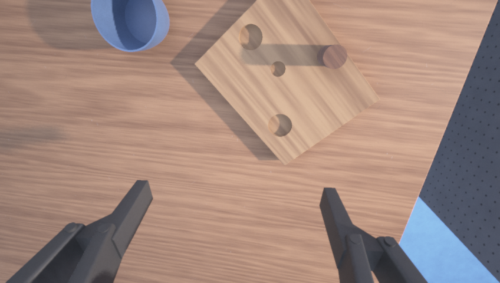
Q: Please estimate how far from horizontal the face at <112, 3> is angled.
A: 79 degrees.
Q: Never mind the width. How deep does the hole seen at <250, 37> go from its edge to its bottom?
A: 6 millimetres.
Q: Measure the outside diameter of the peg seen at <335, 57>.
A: 17 millimetres.
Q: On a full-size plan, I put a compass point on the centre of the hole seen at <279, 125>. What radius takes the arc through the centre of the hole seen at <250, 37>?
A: 85 millimetres.
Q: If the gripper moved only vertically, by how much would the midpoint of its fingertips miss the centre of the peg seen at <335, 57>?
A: 98 millimetres.
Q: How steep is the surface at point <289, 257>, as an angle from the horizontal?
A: 0 degrees.
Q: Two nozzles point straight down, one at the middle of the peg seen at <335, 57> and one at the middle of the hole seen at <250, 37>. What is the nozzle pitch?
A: 69 millimetres.
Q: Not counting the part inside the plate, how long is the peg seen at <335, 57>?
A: 32 millimetres.
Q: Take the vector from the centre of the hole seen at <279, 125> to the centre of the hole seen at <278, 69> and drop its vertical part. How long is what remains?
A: 54 millimetres.
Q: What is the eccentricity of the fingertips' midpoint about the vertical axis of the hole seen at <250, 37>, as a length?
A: 89 millimetres.
